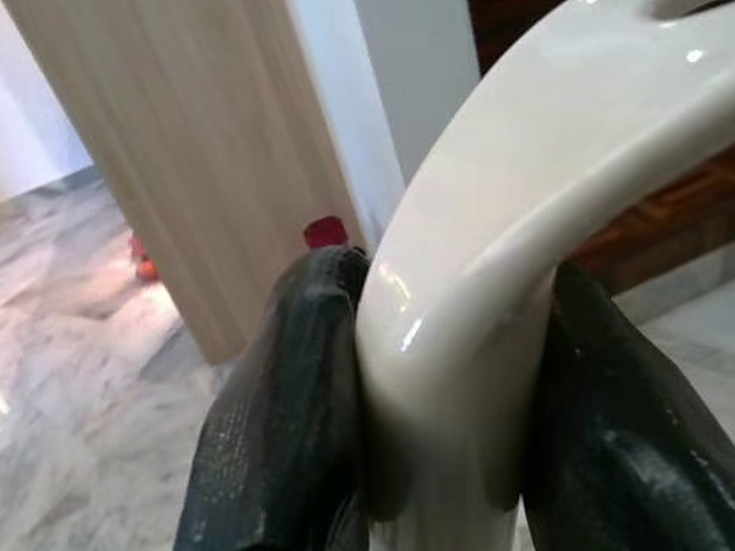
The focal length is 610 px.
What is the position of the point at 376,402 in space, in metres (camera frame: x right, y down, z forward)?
(0.001, 0.014, 0.065)

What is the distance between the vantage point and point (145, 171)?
118.2 centimetres

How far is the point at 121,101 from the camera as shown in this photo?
1108mm

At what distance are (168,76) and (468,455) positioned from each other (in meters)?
1.174

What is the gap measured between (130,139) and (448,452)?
120.4cm

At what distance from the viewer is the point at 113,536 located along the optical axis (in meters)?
1.105

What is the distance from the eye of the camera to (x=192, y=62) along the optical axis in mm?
1112

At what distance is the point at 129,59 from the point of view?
107.7cm

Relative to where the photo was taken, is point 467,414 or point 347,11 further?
point 347,11

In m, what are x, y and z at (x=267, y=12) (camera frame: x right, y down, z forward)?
(-0.181, -0.477, 1.108)

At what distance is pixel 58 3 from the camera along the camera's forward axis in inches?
39.61

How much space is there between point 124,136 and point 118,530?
2.410 ft

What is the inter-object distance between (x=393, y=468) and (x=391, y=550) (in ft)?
0.047

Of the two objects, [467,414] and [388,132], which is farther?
[388,132]

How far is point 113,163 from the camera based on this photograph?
1.157 metres

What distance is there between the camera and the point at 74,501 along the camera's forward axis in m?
1.208

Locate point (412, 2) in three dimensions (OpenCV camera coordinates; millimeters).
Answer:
(62, -372, 835)

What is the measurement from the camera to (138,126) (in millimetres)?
1137

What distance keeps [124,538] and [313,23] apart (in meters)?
0.960
